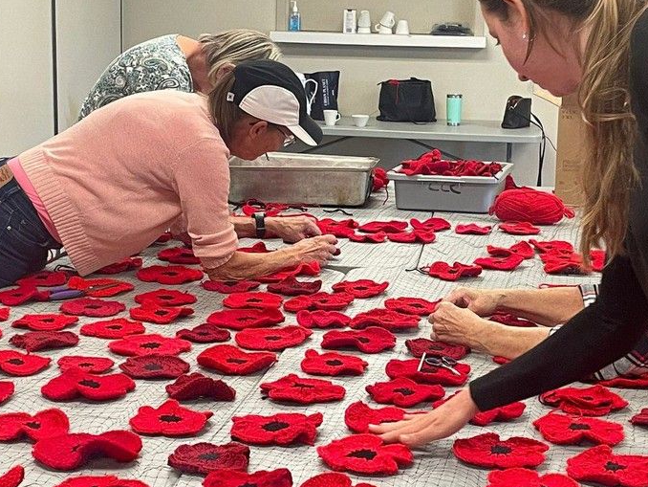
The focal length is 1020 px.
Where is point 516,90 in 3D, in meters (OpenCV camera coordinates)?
(1.11, -0.88, 5.88)

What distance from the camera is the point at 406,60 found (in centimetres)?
595

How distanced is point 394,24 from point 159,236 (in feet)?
12.5

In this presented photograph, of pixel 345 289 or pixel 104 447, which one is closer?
pixel 104 447

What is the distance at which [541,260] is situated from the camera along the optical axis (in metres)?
2.58

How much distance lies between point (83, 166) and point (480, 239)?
1.15m

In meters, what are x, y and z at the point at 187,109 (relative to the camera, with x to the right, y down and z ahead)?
(-0.30, -0.29, 2.24)

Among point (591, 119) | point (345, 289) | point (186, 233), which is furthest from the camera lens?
point (186, 233)

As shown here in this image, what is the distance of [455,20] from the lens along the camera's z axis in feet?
19.7

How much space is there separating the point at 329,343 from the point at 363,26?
436 cm

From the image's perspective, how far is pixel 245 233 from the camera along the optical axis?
280 cm

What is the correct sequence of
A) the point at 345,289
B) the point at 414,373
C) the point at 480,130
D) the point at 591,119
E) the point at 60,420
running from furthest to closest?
the point at 480,130 → the point at 345,289 → the point at 414,373 → the point at 60,420 → the point at 591,119

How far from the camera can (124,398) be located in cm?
155

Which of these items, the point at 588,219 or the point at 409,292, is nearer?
the point at 588,219

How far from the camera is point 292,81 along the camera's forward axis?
7.55 ft

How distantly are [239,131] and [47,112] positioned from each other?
3.06 meters

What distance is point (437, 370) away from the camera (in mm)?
1692

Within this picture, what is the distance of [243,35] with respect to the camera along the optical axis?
98.5 inches

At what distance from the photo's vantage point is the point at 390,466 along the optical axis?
1310 mm

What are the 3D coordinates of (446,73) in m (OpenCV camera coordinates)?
(0.71, -0.98, 5.92)

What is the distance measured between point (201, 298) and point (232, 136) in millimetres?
386

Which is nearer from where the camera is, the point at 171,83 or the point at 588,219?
the point at 588,219

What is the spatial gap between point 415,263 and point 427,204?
746 mm
